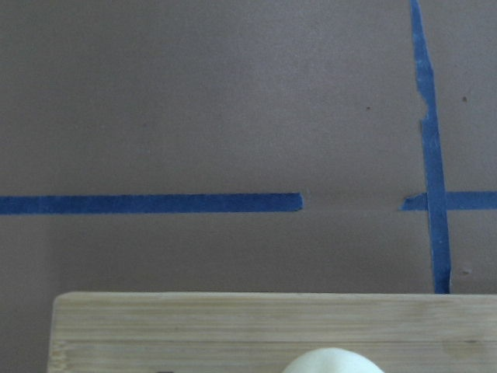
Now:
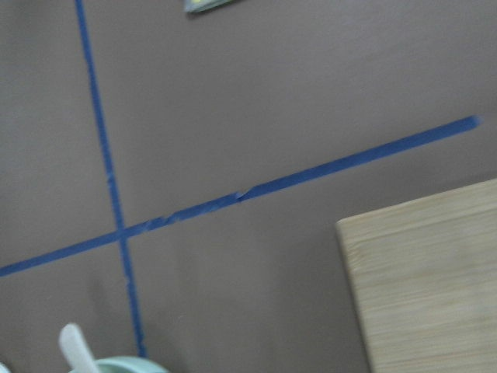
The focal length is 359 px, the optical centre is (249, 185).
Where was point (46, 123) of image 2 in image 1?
out of view
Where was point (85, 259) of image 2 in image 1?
out of view
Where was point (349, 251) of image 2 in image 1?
[54, 352]
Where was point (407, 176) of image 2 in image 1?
[189, 251]
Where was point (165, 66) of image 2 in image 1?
out of view
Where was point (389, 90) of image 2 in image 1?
[206, 121]
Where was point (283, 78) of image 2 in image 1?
[67, 49]
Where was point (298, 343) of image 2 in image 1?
out of view
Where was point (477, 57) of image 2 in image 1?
[327, 117]
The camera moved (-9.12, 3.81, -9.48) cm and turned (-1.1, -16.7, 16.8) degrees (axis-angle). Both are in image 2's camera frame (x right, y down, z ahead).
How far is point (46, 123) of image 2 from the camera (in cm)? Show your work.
Match in image 1: out of view, so can't triangulate
Depth ≈ 39.9 cm
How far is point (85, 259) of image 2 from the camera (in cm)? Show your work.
Match in image 1: out of view, so can't triangulate
Depth ≈ 36.7 cm
